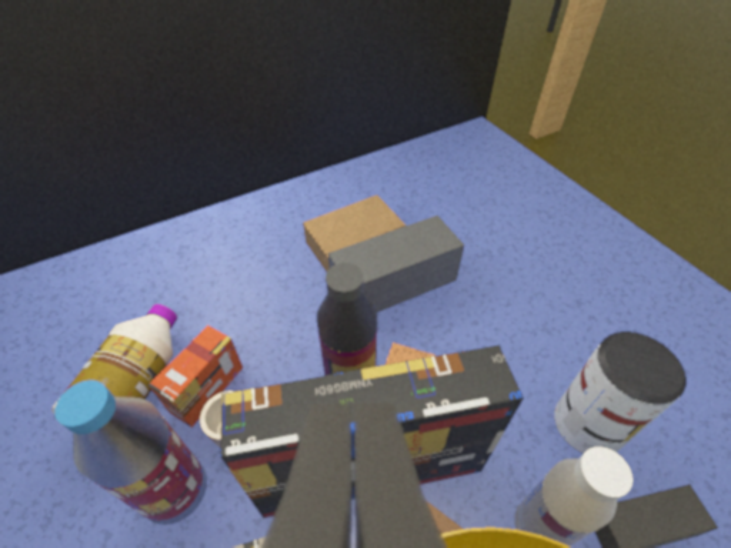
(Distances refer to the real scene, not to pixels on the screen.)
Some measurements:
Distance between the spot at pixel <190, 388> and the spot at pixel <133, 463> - 12.0 centimeters
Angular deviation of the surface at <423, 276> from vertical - 0 deg
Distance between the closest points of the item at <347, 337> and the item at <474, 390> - 4.5 centimeters
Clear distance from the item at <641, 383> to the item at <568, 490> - 5.7 centimeters
